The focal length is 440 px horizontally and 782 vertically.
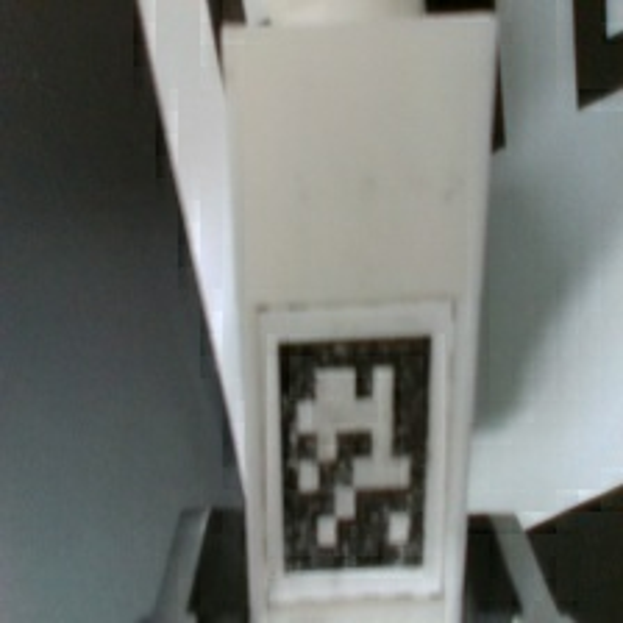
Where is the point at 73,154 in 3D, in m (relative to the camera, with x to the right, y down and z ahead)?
(-0.044, -0.016, 0.081)

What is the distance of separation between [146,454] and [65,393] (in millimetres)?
17

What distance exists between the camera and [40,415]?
0.294 feet

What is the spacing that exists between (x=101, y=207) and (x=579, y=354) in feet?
0.323

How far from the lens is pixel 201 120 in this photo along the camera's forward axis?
0.263 feet

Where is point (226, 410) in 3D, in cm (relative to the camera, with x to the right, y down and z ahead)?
(-1.9, 1.2, 9.2)

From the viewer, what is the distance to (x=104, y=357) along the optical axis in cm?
8.8

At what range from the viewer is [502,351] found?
0.093m

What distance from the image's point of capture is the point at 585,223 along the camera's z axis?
3.48 inches

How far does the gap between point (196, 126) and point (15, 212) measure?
0.035m

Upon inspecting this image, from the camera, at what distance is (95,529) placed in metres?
0.095

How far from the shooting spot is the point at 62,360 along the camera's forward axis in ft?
0.288

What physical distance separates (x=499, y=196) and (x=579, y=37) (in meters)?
0.021

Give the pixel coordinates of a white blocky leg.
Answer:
(340, 307)

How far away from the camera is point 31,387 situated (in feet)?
0.290
